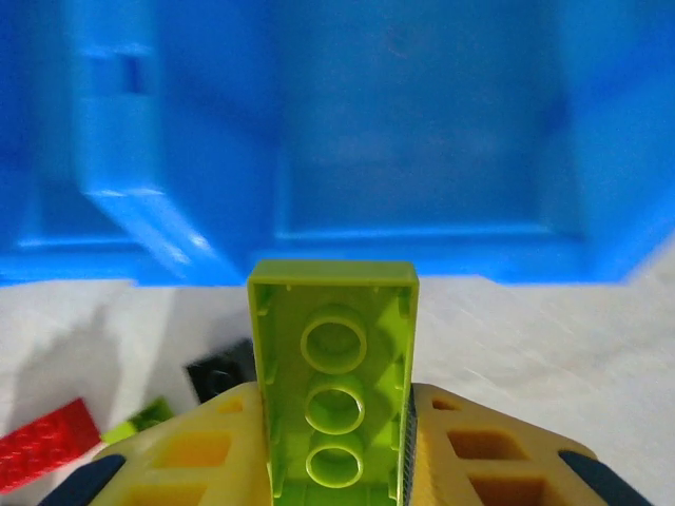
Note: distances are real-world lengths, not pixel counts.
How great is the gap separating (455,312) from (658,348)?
0.310ft

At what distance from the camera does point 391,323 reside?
0.08 meters

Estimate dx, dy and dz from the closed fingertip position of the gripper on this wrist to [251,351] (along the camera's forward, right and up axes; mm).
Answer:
(125, -44, -16)

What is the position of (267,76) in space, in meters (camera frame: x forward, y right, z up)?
(0.196, -0.031, 0.085)

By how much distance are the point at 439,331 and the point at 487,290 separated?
1.25 inches

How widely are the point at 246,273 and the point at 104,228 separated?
121 mm

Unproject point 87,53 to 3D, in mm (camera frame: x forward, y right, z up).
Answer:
(111, -67, 55)

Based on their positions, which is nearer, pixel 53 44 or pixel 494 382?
pixel 494 382

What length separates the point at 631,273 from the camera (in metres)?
0.14

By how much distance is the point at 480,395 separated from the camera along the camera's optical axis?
0.21 metres

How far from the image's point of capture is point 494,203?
7.84 inches

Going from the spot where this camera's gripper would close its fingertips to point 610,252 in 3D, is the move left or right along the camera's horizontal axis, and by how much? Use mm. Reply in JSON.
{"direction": "right", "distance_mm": 89}

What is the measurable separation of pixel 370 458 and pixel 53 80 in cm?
26.5

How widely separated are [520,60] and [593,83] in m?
0.06

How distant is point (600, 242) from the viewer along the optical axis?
0.14m

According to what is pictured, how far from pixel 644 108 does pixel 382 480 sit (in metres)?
0.12

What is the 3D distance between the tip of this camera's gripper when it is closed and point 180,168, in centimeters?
8.1

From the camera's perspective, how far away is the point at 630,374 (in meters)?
0.20

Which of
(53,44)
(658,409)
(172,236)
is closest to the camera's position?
(172,236)

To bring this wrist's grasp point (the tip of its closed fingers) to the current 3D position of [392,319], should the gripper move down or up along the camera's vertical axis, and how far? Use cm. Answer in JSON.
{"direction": "up", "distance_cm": 2.2}

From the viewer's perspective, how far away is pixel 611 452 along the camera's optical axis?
20.1cm

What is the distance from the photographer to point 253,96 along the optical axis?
7.02 inches

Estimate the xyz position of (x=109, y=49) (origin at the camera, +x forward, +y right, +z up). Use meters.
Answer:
(0.110, -0.060, 0.055)

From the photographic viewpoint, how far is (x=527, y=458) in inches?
2.42

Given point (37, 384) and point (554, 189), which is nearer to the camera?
point (554, 189)

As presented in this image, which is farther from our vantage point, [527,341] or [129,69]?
[527,341]

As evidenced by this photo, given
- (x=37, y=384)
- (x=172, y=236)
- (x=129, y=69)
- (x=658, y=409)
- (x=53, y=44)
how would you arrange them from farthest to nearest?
(x=37, y=384), (x=53, y=44), (x=658, y=409), (x=172, y=236), (x=129, y=69)
